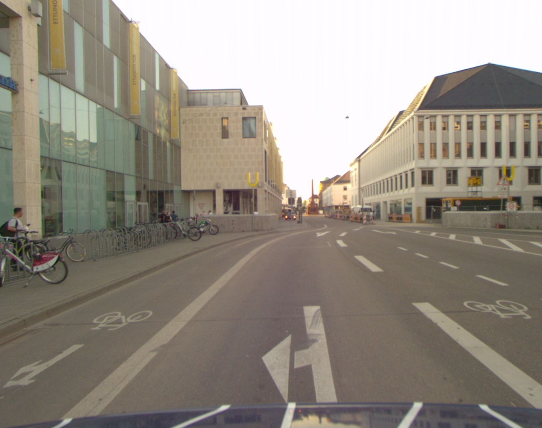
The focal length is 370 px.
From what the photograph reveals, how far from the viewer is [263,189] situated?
146ft

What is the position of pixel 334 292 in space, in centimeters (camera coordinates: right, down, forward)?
(126, 150, 713)

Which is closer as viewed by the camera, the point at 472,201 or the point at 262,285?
the point at 262,285

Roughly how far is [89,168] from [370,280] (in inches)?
896

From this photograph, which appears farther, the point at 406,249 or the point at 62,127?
the point at 62,127

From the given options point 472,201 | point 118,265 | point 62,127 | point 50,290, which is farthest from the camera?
point 472,201

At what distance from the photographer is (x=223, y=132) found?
44803 millimetres

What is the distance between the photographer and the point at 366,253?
12.7 metres

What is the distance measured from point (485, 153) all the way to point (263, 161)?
28.3m

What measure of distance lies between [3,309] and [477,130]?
47.5 meters

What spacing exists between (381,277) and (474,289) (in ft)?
6.60

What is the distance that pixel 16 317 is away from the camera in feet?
19.8

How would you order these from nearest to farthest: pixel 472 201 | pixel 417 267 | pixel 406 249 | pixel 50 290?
pixel 50 290 → pixel 417 267 → pixel 406 249 → pixel 472 201

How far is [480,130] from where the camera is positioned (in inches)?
1678

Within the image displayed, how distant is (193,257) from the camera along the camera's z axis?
13491 mm

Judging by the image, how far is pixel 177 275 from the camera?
392 inches

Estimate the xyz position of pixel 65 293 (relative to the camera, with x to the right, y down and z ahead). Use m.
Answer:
(-4.08, 1.59, 7.72)

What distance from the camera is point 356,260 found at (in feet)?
36.2

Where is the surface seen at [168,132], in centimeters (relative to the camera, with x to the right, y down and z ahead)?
(-1076, -866, 4058)

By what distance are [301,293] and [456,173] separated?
159ft

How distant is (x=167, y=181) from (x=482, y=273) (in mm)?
41168

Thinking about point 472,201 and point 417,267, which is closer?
point 417,267

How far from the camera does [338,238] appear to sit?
18.9 m
